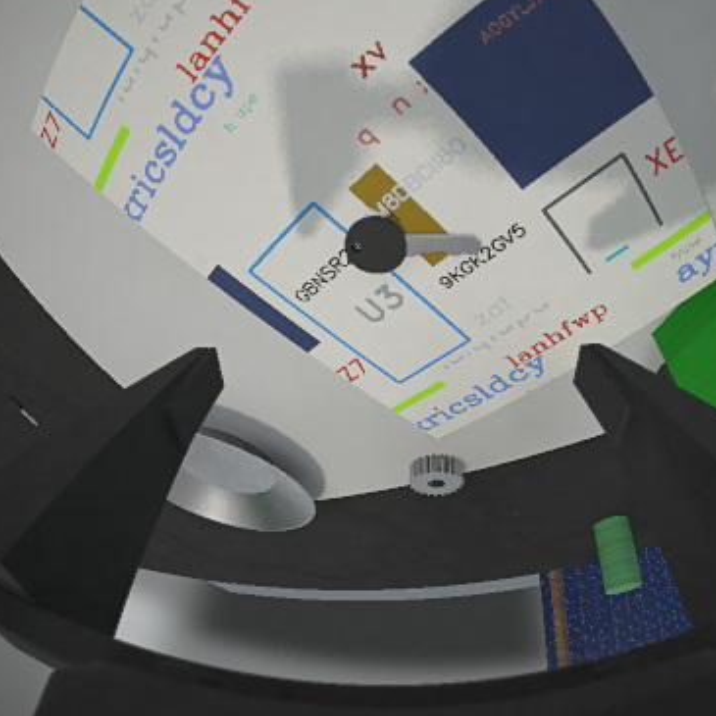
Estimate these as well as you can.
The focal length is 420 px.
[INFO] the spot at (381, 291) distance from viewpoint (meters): 0.153
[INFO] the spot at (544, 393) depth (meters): 0.204
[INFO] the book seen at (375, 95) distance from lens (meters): 0.103
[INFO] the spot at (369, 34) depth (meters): 0.090
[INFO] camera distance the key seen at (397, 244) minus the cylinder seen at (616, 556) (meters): -0.157
